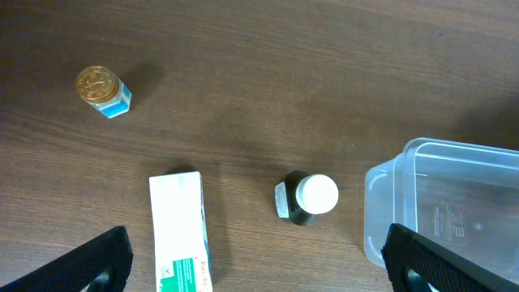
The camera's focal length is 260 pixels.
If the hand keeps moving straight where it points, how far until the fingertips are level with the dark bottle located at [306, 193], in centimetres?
9.4 centimetres
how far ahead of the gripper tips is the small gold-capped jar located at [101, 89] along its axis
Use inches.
7.6 inches
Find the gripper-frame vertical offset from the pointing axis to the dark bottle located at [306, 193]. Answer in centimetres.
Down 4.8 centimetres
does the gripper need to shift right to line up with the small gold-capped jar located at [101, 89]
Nope
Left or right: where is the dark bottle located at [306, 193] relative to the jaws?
Right
